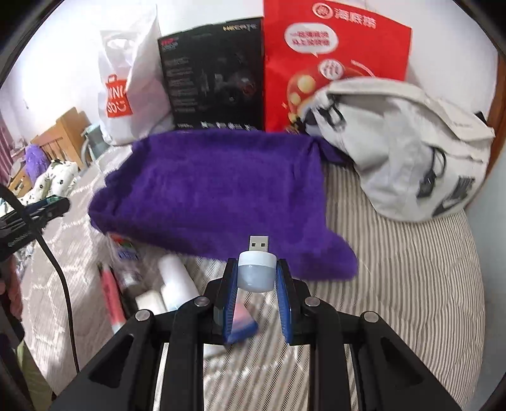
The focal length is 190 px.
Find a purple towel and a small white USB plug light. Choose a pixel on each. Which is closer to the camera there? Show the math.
Purple towel: pixel (195, 193), depth ~ 26.5 cm
Small white USB plug light: pixel (257, 264), depth ~ 10.9 cm
Depths: 10.9 < 26.5
Closer to the camera: small white USB plug light
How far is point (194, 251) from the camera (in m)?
0.200
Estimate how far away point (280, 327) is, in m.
0.162
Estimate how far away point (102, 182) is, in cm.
31.4
